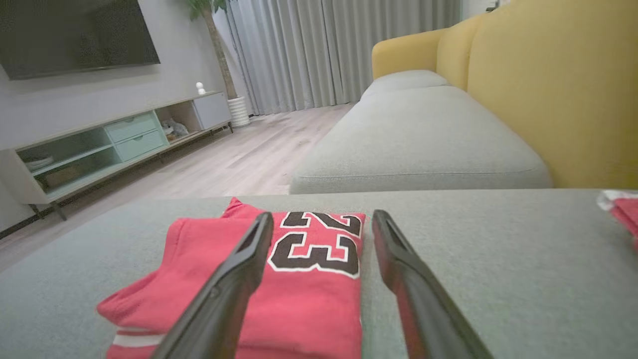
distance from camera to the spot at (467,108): 75.7 cm
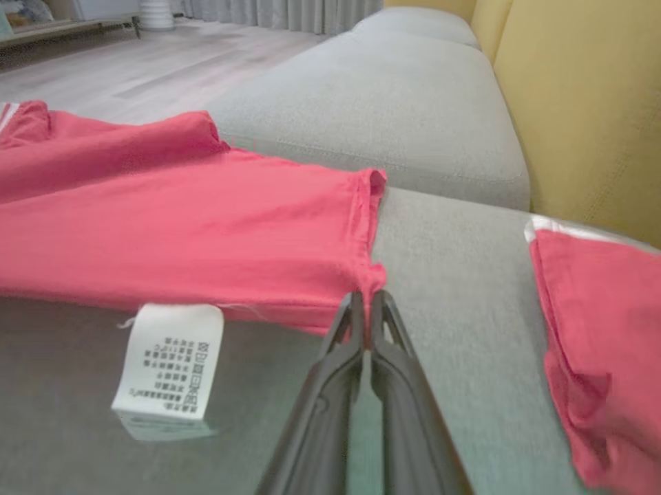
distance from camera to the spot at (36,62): 201.3 cm
